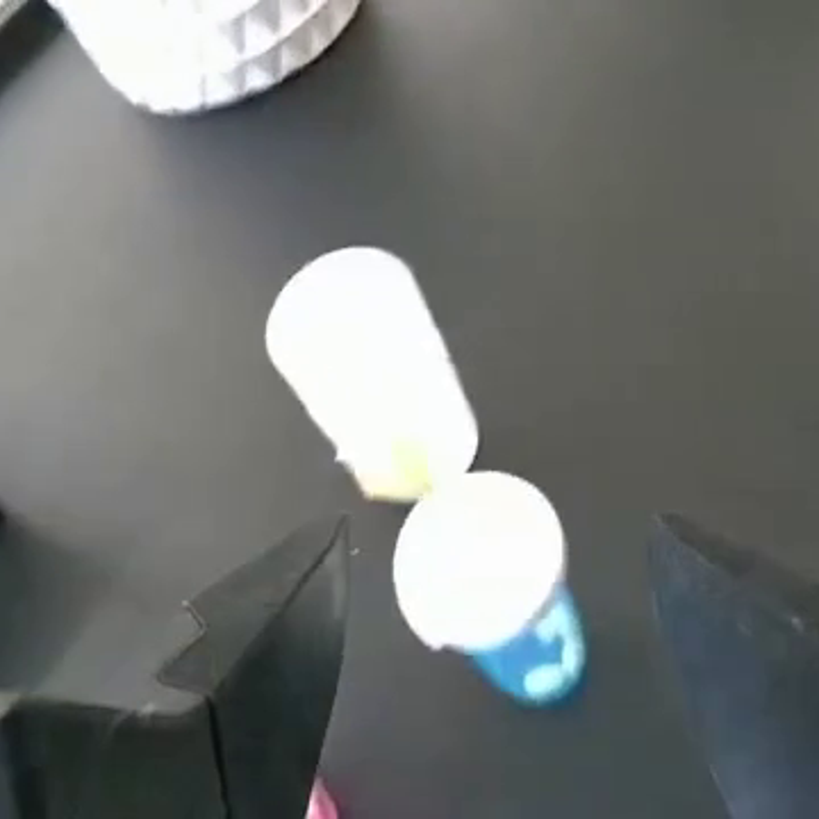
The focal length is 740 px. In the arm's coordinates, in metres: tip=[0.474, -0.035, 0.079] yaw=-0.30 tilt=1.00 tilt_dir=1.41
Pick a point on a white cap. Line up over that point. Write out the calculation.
White cap: at (492, 578)
Spot straight below the gripper: (509, 567)
Gap right in the image ≈ -0.003 m
Gap up in the image ≈ -0.002 m
Image right, in the arm's axes = (cos(yaw), sin(yaw)) = (cos(-0.30), sin(-0.30)) = (0.955, -0.296)
Image up, in the arm's axes = (-sin(yaw), cos(yaw)) = (0.296, 0.955)
Move = gap right * image right + gap up * image up = -0.003 * (0.955, -0.296) + (-0.002) * (0.296, 0.955) = (-0.003, -0.001) m
Target = tip + move = (0.474, -0.035) + (-0.003, -0.001) = (0.471, -0.036) m
Length of the move = sqrt((-0.003)^2 + (-0.001)^2) = 0.003 m
Lined up before the move (within 0.02 m)? 0.003 < 0.02, so yes
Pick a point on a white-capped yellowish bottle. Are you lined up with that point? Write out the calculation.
White-capped yellowish bottle: at (371, 371)
Spot straight below the gripper: (509, 567)
Gap right in the image ≈ -0.025 m
Gap up in the image ≈ 0.046 m
Image right, in the arm's axes = (cos(yaw), sin(yaw)) = (cos(-0.30), sin(-0.30)) = (0.955, -0.296)
Image up, in the arm's axes = (-sin(yaw), cos(yaw)) = (0.296, 0.955)
Move = gap right * image right + gap up * image up = -0.025 * (0.955, -0.296) + 0.046 * (0.296, 0.955) = (-0.010, 0.051) m
Target = tip + move = (0.474, -0.035) + (-0.010, 0.051) = (0.464, 0.016) m
Length of the move = sqrt((-0.010)^2 + 0.051^2) = 0.052 m
Lined up (within 0.02 m)? 0.052 >= 0.02, so no
